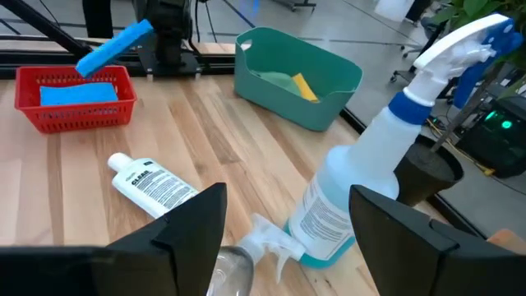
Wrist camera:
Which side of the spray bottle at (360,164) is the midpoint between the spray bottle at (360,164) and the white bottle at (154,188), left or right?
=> left
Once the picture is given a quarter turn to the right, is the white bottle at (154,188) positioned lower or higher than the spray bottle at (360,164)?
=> higher
